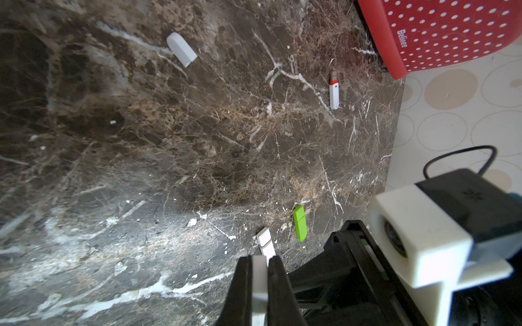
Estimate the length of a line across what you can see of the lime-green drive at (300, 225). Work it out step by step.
Real size ≈ 6.0 cm
Edges: (297, 205), (303, 240)
Size in pixels = √((303 − 297)² + (240 − 205)²) = 36 px
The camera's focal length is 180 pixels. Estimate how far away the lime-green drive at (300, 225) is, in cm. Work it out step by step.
Distance from the camera = focal length × real size / size in pixels = 180 × 6.0 / 36 = 30.0 cm
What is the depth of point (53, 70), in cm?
11.1
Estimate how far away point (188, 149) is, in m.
0.169
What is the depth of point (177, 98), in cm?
15.7
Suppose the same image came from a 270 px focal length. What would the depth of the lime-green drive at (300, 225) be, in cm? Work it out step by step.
Distance from the camera = focal length × real size / size in pixels = 270 × 6.0 / 36 = 45.0 cm
